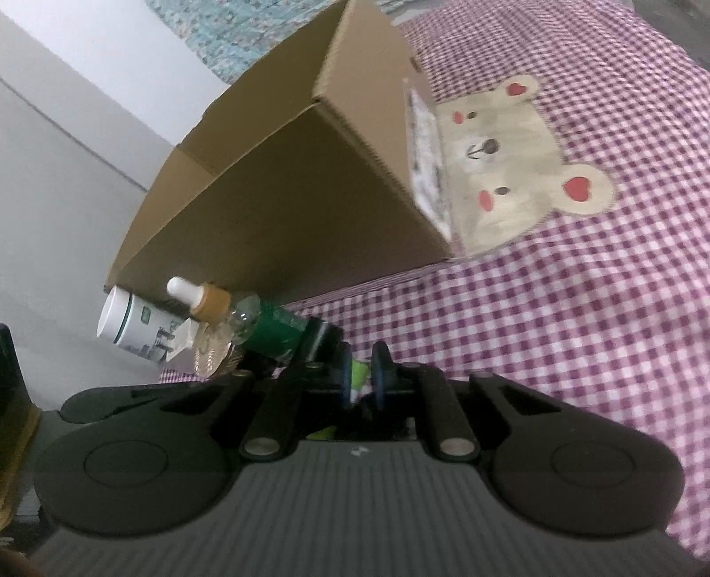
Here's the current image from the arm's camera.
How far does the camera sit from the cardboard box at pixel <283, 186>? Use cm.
Maybe 13.6 centimeters.

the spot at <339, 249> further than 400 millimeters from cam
no

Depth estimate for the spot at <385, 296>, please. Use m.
The depth is 0.200 meters.

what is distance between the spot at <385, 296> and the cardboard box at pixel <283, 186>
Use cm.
Just about 9.5 centimeters.

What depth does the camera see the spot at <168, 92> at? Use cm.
Roughly 95.3 centimeters.

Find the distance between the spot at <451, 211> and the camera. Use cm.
The camera is 19.8 centimeters from the spot at <451, 211>.

